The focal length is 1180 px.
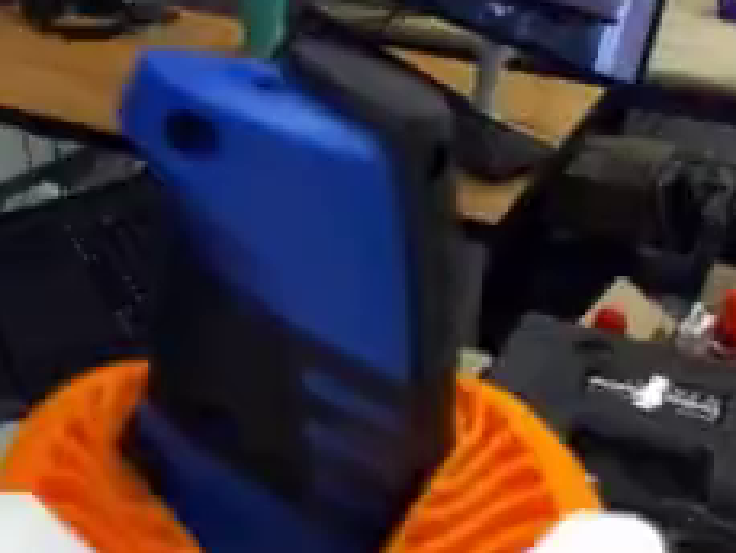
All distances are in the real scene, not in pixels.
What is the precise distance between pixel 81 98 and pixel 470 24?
2.093 ft

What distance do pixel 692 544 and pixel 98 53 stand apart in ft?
5.231

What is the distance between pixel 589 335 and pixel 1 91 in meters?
1.263

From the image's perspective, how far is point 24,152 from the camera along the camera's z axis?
11.793 feet

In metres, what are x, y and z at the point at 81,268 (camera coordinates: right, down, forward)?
(-0.272, -0.008, 1.098)

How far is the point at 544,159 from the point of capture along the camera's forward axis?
168.0cm

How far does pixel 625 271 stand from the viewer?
9.226 feet

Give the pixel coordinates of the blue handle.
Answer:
(300,297)

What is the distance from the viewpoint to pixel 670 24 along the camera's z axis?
2.507 m

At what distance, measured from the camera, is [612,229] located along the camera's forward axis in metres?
2.926

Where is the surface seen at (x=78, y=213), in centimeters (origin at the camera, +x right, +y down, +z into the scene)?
(-29.4, -6.4, 117.6)

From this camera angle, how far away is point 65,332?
1.021 metres

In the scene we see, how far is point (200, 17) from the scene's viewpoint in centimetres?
231.4

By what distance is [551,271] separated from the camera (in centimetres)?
274.8
